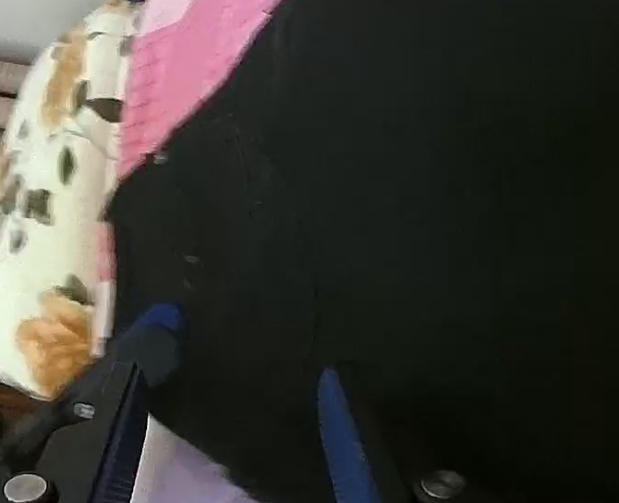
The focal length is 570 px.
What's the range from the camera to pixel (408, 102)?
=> roughly 0.152 m
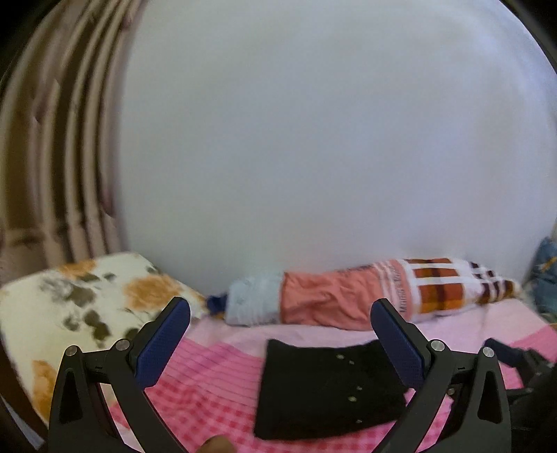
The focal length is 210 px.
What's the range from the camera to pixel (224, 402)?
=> roughly 0.301 m
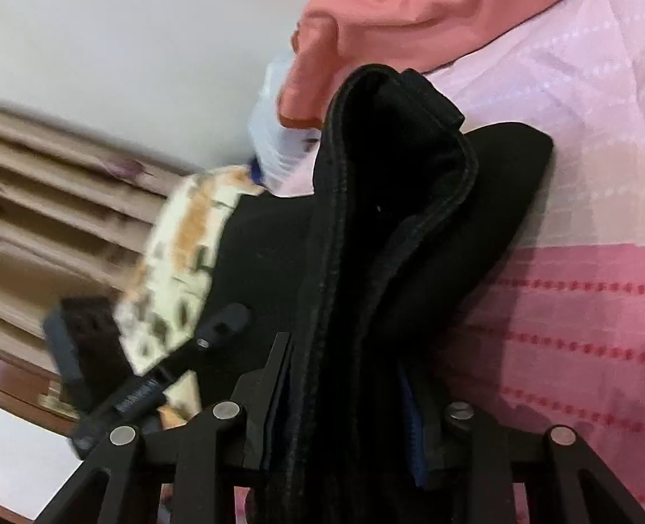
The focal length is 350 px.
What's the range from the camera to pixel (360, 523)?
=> roughly 0.076 m
